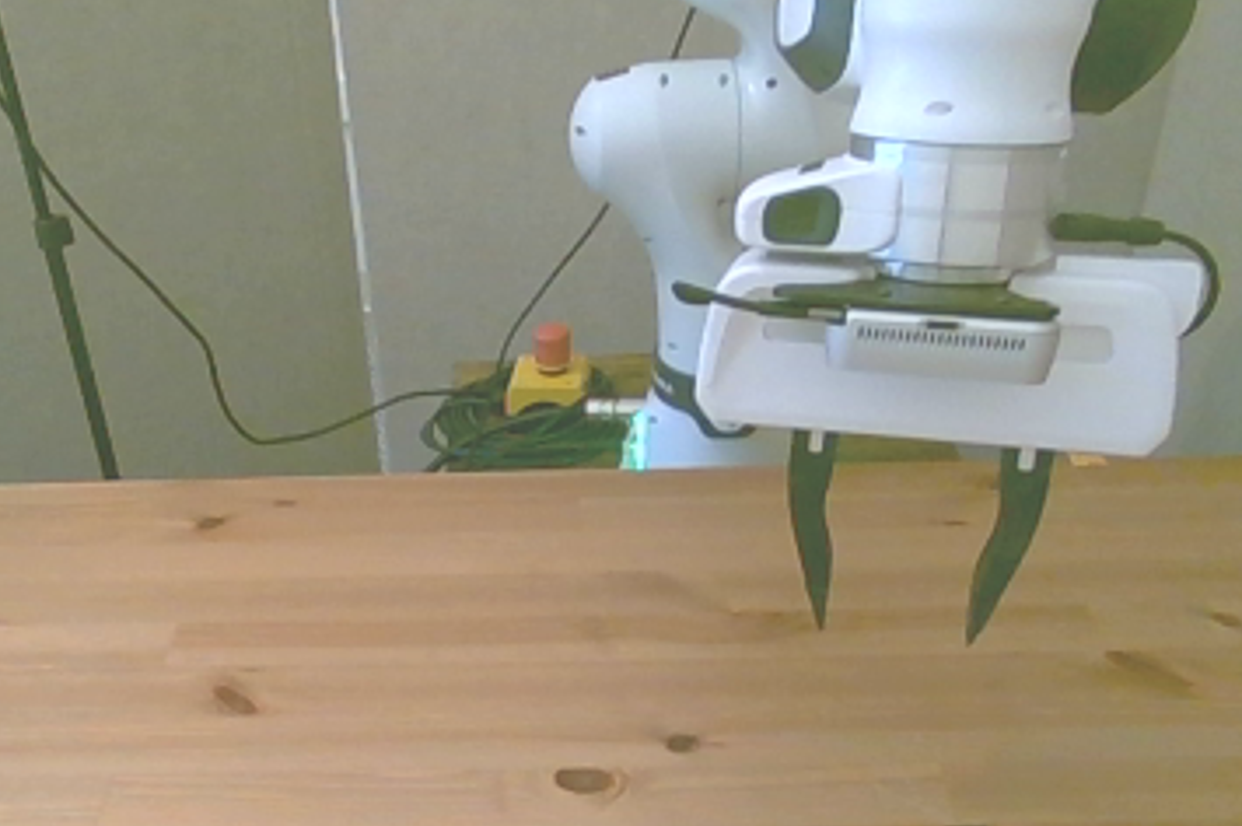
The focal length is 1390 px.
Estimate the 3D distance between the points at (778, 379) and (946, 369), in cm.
6.9
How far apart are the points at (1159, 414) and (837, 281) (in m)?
0.14
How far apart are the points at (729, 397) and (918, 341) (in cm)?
8.2
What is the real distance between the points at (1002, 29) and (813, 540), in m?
0.23
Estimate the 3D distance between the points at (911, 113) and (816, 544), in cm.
19.1
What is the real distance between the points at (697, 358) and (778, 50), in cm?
14.3
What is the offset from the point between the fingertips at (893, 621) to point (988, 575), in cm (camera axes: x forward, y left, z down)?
-3.1, -3.3, -2.1
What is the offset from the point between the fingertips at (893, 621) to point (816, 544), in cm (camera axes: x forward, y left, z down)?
-1.7, 3.9, -3.5
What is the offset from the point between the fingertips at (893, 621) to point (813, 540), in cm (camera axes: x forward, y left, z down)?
-1.7, 4.1, -3.7
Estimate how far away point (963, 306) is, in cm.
55.4
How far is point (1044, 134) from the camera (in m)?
0.52
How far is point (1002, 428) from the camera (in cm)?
58.0
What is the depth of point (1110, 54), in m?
0.59
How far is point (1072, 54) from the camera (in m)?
0.52
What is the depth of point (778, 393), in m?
0.60
